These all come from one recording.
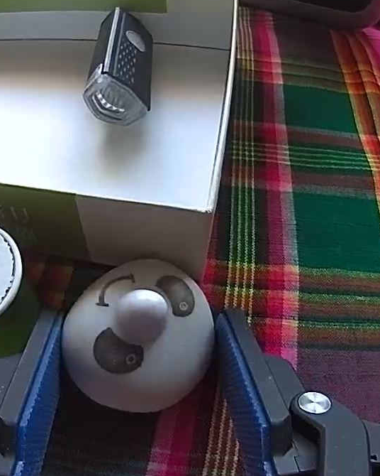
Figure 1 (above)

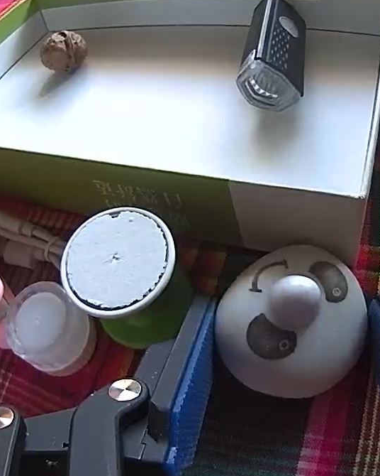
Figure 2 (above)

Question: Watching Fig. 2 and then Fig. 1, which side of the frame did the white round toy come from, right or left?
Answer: Right.

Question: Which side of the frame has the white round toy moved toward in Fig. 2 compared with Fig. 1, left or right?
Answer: Right.

